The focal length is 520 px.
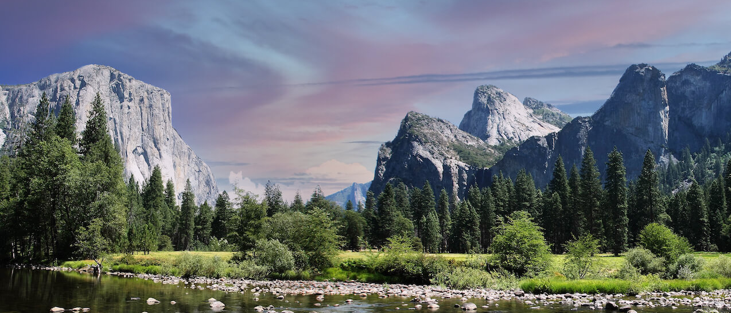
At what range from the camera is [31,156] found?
192ft

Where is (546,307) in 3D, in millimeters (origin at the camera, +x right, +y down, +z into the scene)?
(8860, 7380, 24845)

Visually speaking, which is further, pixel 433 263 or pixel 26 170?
pixel 26 170

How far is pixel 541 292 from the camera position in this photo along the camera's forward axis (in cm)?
3239

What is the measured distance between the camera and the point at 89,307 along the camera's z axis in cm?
2301

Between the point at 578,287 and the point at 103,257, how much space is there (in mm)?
43864

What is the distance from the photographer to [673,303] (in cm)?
2601

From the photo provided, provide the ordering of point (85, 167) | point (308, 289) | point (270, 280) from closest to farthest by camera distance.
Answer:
point (308, 289) < point (270, 280) < point (85, 167)

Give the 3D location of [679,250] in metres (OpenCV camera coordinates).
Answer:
(33.27, 9.93, 53.71)

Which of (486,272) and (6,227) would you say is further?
(6,227)

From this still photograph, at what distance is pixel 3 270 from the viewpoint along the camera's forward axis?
4806 centimetres

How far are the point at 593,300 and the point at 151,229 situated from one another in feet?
213

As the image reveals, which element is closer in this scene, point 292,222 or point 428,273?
point 428,273

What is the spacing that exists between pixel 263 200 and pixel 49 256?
23908mm

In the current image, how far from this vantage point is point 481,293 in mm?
32078

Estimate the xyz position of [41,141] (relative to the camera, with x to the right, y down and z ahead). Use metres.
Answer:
(-37.81, -1.76, 61.28)

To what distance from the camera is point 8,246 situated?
60765 millimetres

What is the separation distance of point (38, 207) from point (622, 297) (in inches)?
2211

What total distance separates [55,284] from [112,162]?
3436 centimetres

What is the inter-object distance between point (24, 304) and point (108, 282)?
564 inches

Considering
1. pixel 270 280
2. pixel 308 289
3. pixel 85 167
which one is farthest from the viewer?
pixel 85 167

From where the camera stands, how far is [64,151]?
5525cm

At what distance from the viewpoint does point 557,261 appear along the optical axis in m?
46.8
